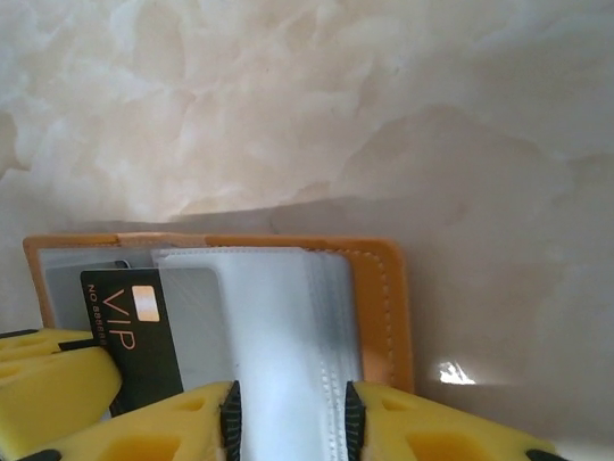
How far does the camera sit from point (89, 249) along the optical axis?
15.9cm

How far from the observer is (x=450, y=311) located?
10.3 centimetres

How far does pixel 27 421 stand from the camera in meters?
0.114

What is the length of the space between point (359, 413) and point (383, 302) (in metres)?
0.033

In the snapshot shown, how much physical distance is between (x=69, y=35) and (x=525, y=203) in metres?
0.152

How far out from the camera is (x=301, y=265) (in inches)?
4.27

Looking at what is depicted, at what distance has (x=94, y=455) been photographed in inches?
2.46

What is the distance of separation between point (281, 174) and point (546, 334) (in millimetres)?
72

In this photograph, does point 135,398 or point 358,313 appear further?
point 135,398

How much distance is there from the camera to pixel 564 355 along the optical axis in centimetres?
9.3

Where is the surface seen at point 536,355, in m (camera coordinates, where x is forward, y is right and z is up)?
(0.096, 0.049, -0.027)

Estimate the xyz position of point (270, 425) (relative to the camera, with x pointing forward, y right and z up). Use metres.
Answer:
(0.123, -0.010, -0.054)

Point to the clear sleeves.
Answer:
(268, 298)

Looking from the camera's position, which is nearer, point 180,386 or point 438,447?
point 438,447

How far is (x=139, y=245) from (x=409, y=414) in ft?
0.349

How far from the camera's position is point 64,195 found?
16.8 cm

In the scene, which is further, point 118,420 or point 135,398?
point 135,398

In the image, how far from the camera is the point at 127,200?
15.1 centimetres
